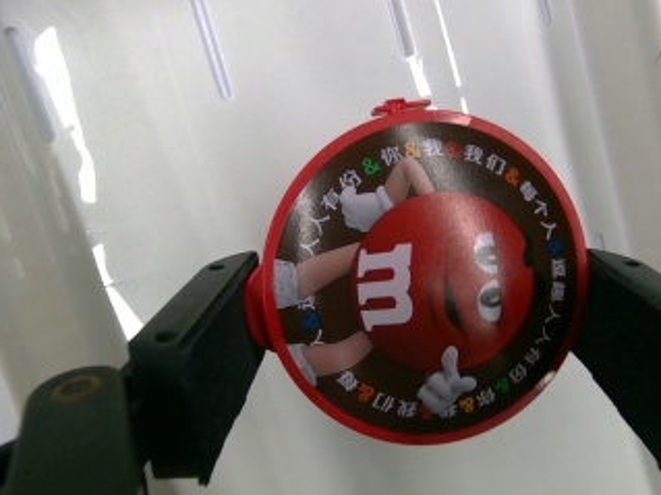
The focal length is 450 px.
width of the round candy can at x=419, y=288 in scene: 0.057 m.
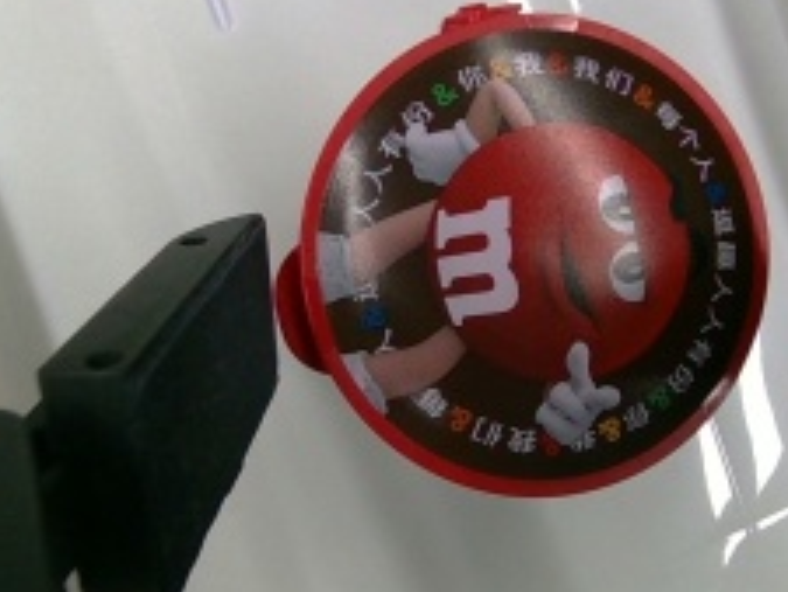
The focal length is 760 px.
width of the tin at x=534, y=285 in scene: 0.058 m.
